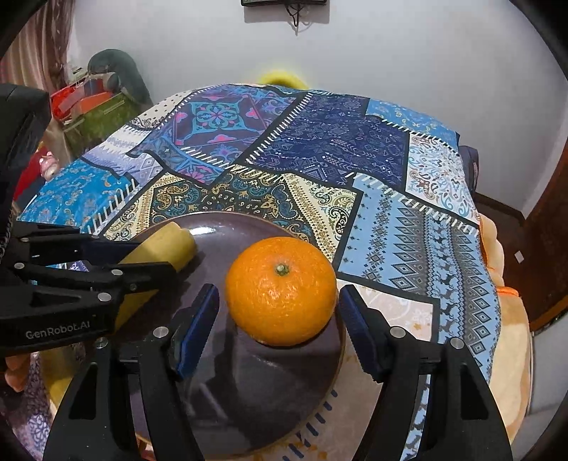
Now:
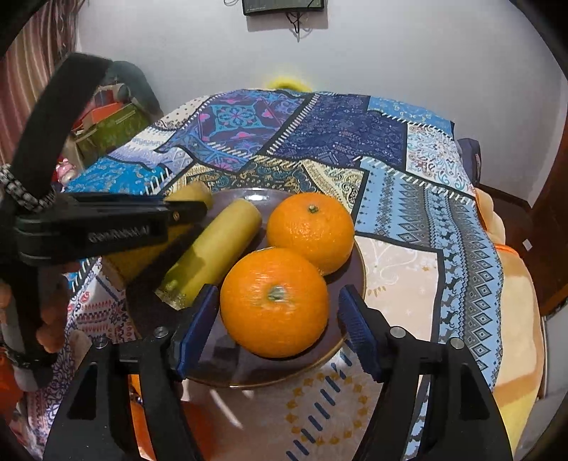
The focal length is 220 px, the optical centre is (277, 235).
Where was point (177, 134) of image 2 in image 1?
[152, 134]
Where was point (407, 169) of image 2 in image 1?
[407, 189]
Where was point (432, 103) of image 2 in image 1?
[432, 107]
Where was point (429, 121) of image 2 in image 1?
[434, 131]
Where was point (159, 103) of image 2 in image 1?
[149, 92]
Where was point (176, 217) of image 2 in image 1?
moved
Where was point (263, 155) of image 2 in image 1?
[241, 165]
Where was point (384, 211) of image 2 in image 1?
[377, 245]
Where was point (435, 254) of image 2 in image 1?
[431, 306]
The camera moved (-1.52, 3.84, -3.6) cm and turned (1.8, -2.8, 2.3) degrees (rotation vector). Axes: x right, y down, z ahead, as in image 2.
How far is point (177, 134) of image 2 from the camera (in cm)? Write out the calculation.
In image 1: (152, 134)
Lens distortion: too large to triangulate
Estimated depth ≈ 34.9 cm
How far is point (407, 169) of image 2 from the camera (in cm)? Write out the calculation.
In image 1: (407, 189)
Lens distortion: too large to triangulate
Estimated depth ≈ 26.2 cm
